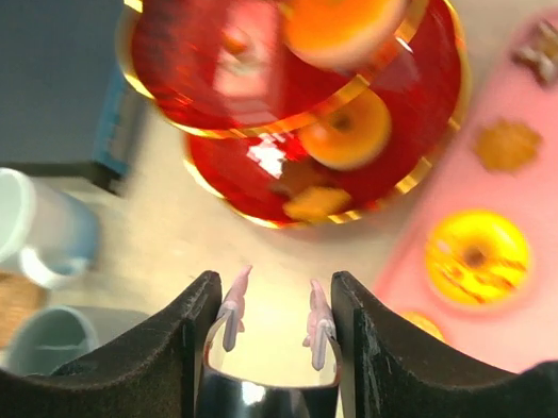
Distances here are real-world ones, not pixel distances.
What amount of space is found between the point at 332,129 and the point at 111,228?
0.793 ft

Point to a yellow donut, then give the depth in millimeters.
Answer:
(476, 256), 296 millimeters

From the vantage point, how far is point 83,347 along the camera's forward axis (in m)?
0.388

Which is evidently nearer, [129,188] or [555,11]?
[555,11]

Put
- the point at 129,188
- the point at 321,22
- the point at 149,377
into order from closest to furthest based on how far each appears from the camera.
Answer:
the point at 149,377
the point at 321,22
the point at 129,188

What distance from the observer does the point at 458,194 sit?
0.336 meters

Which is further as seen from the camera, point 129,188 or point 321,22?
point 129,188

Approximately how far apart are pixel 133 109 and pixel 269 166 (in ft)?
0.561

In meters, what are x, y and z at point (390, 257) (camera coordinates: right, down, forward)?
(0.081, 0.036, 0.335)

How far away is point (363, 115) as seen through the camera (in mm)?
352

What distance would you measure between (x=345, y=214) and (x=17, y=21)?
47.8cm

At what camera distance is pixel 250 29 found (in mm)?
260

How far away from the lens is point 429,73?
363 mm

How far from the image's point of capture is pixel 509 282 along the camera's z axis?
280 mm

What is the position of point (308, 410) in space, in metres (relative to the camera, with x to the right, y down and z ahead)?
(0.006, 0.043, 0.096)

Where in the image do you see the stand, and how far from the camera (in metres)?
(183, 35), 0.312 metres

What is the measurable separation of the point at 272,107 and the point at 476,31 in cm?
22.0

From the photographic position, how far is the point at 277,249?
379 mm

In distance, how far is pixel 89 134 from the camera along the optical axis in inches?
17.45
